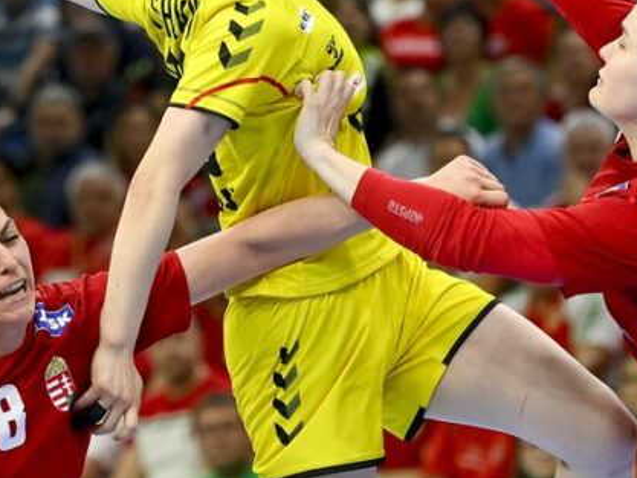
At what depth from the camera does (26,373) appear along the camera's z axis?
8.38 m

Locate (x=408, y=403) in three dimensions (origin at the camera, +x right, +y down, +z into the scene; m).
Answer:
(0.18, 0.33, 9.02)

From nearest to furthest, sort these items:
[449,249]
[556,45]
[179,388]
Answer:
[449,249] < [179,388] < [556,45]

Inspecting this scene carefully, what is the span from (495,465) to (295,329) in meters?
7.04

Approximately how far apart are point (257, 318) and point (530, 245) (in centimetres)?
124

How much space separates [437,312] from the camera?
29.7 feet

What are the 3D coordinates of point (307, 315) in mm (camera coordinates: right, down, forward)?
(-21, 150, 8870)

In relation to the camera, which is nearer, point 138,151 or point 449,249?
point 449,249

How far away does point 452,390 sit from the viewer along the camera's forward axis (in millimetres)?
8984

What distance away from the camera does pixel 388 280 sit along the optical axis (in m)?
9.02

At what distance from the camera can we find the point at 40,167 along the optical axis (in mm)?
20425

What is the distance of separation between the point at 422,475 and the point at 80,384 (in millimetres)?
7731

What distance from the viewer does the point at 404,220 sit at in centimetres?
799

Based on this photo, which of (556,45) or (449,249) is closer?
(449,249)

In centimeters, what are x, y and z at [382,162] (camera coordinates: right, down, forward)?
(26, -31, 1859)

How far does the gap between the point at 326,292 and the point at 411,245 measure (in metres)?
0.96

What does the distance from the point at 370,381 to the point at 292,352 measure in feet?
0.54

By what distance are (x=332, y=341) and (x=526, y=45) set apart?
11.6m

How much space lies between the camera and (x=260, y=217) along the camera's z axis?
8.71m

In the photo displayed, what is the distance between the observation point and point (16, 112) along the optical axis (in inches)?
848

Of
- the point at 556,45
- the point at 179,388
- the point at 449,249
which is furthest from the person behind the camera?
the point at 556,45

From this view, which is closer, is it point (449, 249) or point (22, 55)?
point (449, 249)

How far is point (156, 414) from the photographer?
16688 mm
